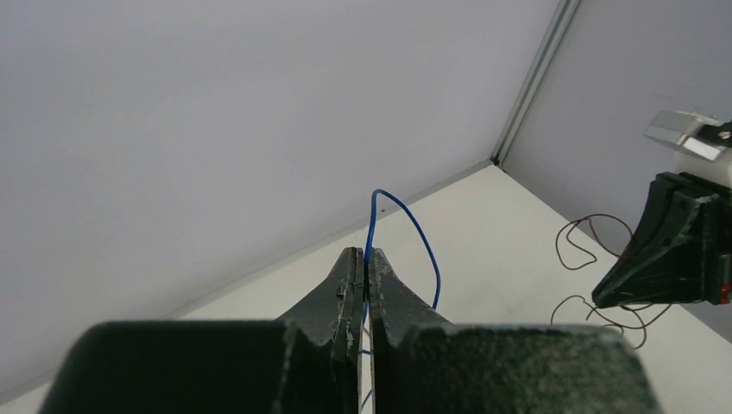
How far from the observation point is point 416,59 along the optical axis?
55.6cm

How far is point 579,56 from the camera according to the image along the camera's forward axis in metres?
0.709

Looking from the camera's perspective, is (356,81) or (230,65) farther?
(356,81)

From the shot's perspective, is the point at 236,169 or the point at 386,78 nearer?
the point at 236,169

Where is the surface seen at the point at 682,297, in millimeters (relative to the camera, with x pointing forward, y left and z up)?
(321, -270, -76)

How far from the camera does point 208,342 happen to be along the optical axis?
0.032 metres

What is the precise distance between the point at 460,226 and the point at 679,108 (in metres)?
0.416

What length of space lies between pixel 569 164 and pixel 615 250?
208 mm

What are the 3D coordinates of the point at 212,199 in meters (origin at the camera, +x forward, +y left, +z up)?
(0.499, 0.212, 0.014)

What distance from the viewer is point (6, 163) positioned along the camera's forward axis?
32.8 cm

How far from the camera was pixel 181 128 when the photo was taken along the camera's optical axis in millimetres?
406

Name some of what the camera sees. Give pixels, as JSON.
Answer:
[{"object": "thin blue cable", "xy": [407, 210]}]

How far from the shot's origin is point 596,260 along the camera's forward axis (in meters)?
0.736

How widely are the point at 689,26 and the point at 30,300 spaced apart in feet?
3.200

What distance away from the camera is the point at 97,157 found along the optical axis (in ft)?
1.223

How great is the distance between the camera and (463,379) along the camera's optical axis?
1.19 inches

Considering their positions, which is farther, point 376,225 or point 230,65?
point 376,225
